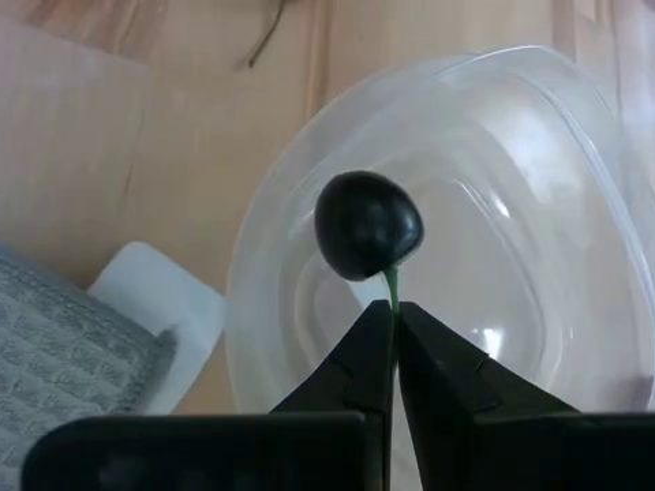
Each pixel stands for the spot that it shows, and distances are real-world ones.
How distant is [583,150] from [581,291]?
0.267ft

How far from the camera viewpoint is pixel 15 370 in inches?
4.27

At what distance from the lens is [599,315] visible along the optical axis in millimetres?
228

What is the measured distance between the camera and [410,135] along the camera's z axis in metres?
0.179

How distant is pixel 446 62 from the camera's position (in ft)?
0.653

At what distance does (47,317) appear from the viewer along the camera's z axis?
111 mm

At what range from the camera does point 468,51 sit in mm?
208

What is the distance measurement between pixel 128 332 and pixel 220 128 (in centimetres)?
6.8

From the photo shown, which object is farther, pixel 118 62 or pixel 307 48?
pixel 307 48

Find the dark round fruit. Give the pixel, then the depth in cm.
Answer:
(367, 224), 10.2 cm

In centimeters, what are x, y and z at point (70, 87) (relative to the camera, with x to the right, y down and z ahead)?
(-7.1, -4.3, 12.7)

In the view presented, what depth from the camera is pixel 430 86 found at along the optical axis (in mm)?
190

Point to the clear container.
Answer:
[527,217]

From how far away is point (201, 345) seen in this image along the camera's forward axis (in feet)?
0.408

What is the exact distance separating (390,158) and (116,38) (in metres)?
0.098

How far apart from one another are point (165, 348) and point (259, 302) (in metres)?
0.033

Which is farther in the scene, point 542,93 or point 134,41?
point 542,93

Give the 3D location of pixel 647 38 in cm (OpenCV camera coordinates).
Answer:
(23.5, -15.2, 30.5)
